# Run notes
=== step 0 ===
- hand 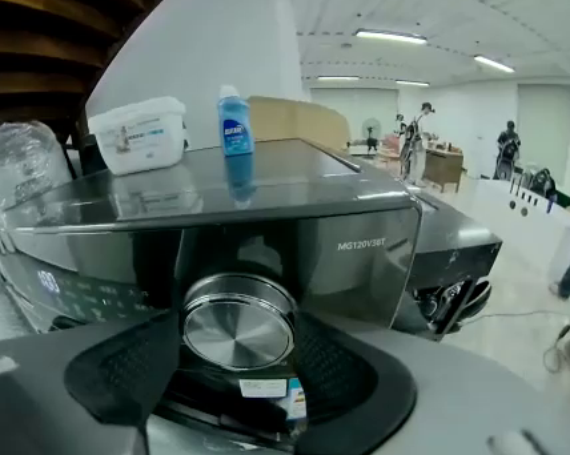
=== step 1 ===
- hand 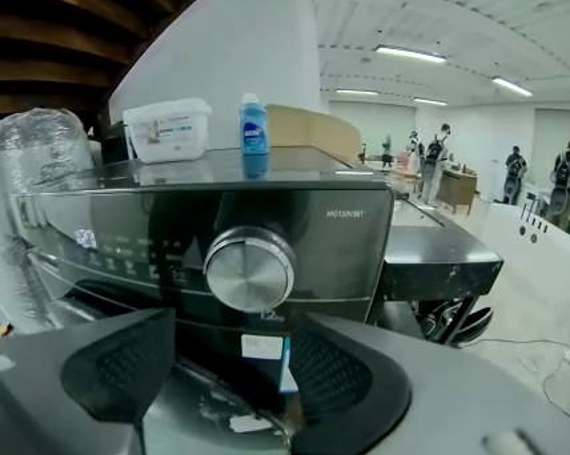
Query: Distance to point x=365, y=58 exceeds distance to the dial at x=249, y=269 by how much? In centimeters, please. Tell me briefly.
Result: Around 307.3 centimeters deeper.
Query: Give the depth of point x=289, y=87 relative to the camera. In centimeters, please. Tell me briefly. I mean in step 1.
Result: 133.9 centimeters or so.
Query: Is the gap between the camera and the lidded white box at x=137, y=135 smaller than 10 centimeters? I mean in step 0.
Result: No
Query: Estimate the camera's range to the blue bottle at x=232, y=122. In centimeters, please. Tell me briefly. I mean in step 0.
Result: The blue bottle at x=232, y=122 sits about 27.9 centimeters away.
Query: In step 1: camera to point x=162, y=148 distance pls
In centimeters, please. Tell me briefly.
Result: 29.6 centimeters.
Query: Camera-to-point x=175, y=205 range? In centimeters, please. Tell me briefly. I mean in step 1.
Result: About 12.9 centimeters from the camera.
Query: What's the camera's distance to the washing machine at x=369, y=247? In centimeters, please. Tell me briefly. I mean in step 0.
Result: About 10.0 centimeters from the camera.
